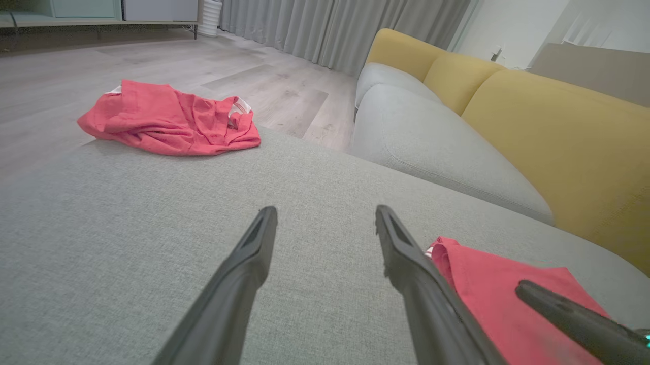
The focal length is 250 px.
Q: Would taping a card over the right half of the image leave the garment located at <163, 120> mostly uncovered?
A: yes
Q: If the robot grabbed at the view's centre and missed the yellow cushion located at <570, 133>, on which side of the yellow cushion located at <570, 133> did that attempt land, left or right?
A: left
Q: The yellow cushion located at <570, 133> would end up on which side, right or left, if the picture were turned through 180°?
A: left
